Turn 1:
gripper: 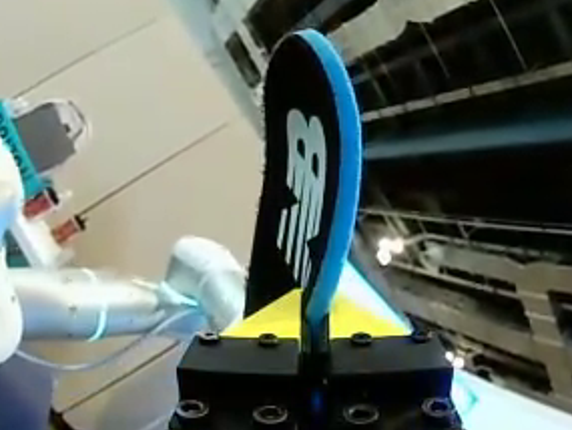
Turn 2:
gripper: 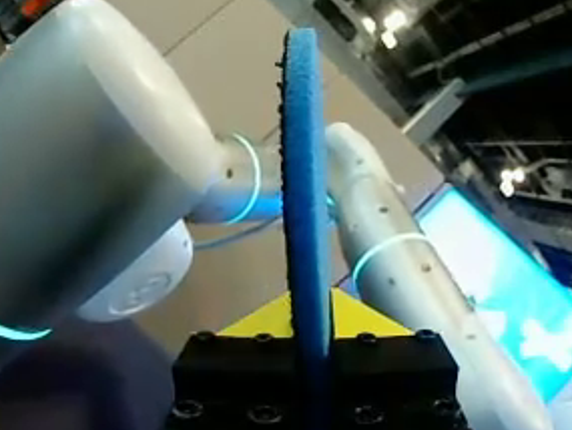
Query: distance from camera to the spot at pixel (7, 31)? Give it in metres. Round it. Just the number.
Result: 3.2
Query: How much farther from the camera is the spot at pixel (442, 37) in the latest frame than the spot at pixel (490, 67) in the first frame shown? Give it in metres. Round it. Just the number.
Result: 2.5
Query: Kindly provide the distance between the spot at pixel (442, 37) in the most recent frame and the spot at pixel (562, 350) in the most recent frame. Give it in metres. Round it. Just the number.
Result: 7.3
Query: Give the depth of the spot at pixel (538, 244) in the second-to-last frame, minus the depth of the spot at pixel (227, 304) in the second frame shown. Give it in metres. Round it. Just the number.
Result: 3.5
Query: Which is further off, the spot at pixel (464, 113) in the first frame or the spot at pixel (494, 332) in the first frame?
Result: spot at pixel (494, 332) in the first frame
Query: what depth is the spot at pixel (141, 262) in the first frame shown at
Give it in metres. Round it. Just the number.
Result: 2.0
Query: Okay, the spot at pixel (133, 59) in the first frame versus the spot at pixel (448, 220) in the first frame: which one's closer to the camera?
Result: spot at pixel (133, 59) in the first frame
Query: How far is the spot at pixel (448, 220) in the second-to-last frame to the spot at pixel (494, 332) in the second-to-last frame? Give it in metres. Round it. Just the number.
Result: 2.6
